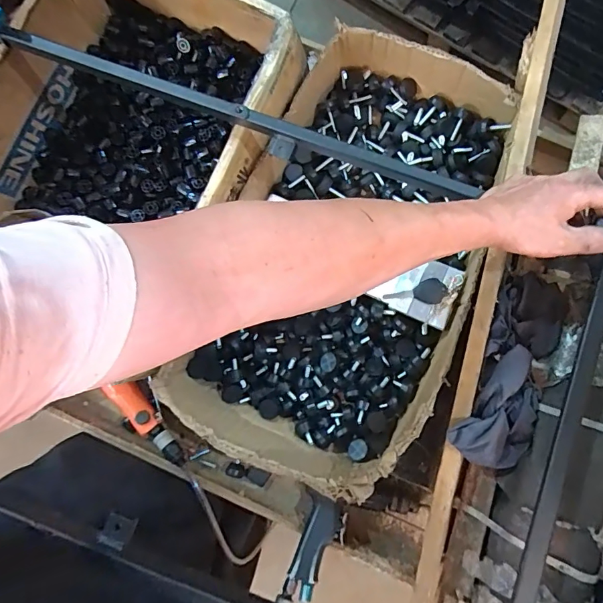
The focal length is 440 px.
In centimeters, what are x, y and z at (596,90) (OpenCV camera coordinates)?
(81.6, -58.4, 102.9)

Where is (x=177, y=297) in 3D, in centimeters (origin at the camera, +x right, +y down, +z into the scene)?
(-7.3, -0.6, 29.3)

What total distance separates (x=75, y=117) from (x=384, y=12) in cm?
105.0

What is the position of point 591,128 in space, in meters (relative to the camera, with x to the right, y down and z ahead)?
(0.402, -0.240, 0.525)

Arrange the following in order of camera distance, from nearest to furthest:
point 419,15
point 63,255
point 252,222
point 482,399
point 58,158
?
point 63,255
point 252,222
point 482,399
point 58,158
point 419,15

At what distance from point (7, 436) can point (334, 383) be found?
0.482 metres

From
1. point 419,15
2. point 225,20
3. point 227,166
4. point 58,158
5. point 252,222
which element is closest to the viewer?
point 252,222

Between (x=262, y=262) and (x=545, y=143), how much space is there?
23.16 inches

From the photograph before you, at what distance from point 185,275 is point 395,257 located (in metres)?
0.175

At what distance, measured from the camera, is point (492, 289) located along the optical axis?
0.492 metres

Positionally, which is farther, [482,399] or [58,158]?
[58,158]

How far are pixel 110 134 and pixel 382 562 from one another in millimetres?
777

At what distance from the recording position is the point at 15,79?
646 mm

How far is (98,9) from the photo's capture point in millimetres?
706

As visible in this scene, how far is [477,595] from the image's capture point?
1.674 feet

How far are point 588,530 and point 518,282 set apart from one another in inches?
10.70

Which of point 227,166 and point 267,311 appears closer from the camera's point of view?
point 267,311

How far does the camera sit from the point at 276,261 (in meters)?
0.326

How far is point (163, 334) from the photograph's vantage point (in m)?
0.288

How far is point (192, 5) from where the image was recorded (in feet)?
2.078

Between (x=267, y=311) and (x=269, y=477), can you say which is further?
(x=269, y=477)

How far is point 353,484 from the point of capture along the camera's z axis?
538 millimetres

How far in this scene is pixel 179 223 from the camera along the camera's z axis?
31.4 centimetres
